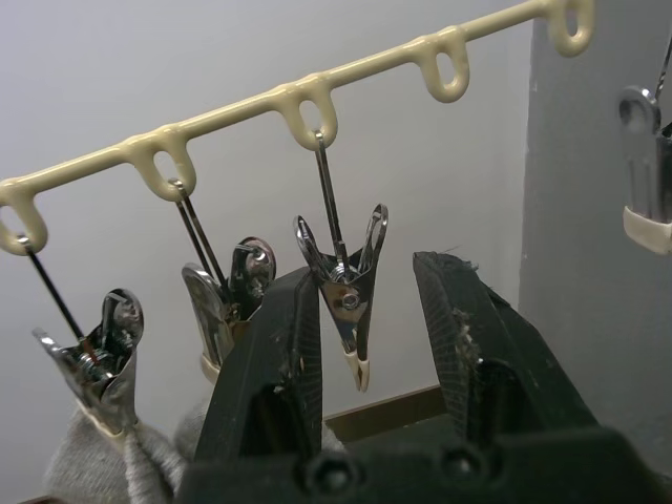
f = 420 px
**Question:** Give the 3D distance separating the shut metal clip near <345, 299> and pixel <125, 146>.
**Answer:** Approx. 96 mm

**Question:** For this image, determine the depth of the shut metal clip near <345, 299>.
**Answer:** Approx. 122 mm

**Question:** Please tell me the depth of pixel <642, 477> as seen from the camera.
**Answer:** Approx. 46 mm

